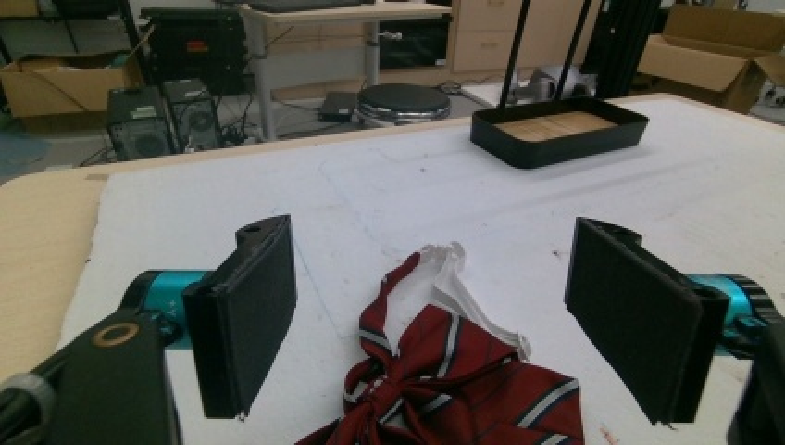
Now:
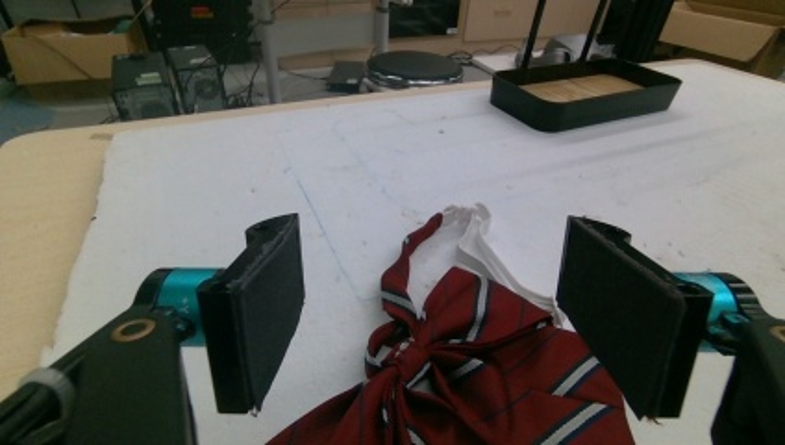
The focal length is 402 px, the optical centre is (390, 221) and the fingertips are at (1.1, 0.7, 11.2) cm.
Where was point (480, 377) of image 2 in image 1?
[448, 412]
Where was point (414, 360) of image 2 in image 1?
[387, 397]
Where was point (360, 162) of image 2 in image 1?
[344, 201]
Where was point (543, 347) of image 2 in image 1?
[509, 381]
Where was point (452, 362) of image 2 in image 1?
[422, 398]
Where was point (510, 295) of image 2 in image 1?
[479, 332]
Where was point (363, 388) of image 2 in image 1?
[340, 423]
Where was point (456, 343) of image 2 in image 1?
[426, 380]
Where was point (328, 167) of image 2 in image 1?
[314, 207]
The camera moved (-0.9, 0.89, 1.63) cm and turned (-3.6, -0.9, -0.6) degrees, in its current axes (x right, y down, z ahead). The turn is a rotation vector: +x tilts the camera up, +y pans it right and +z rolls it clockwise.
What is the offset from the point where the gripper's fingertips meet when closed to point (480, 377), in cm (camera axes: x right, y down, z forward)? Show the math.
In image 1: (448, 412)
Lens distortion: small
Corrected for the turn = (448, 412) rotated by (3.6, 0.9, 0.6) degrees = (451, 383)
Parallax in x = 451 − 480 = -29 px
Pixels from centre = 451 − 390 = 61 px
Depth = (focal length × move right − pixels from centre × move ahead) / parallax = (402 × (-0.9) − 61 × 1.63) / (-29) = (-361.8 − 99.43) / (-29) = -461.23 / (-29) = 15.9 cm
Right of the camera = (x − centre x) × depth / focal length = (480 − 390) × 15.9 / 402 = 3.6 cm
Down from the camera = (y − centre y) × depth / focal length = (377 − 221) × 15.9 / 402 = 6.2 cm
Offset = (right, down, depth) − fingertips = (3.6, 6.2, 15.9) − (1.1, 0.7, 11.2) = (2.5, 5.5, 4.7) cm
Would closing now pinch that exact spot? no
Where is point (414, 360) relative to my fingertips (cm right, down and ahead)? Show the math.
In image 1: (387, 397)
Lens distortion: small
Corrected for the turn = (387, 397) rotated by (3.6, 0.9, 0.6) degrees = (392, 368)
Parallax in x = 392 − 414 = -22 px
Pixels from centre = 392 − 390 = 2 px
Depth = (focal length × move right − pixels from centre × move ahead) / parallax = (402 × (-0.9) − 2 × 1.63) / (-22) = (-361.8 − 3.26) / (-22) = -365.06 / (-22) = 16.6 cm
Right of the camera = (x − centre x) × depth / focal length = (414 − 390) × 16.6 / 402 = 1.0 cm
Down from the camera = (y − centre y) × depth / focal length = (360 − 221) × 16.6 / 402 = 5.7 cm
Offset = (right, down, depth) − fingertips = (1.0, 5.7, 16.6) − (1.1, 0.7, 11.2) = (-0.1, 5.0, 5.4) cm
Would closing now pinch that exact spot? no
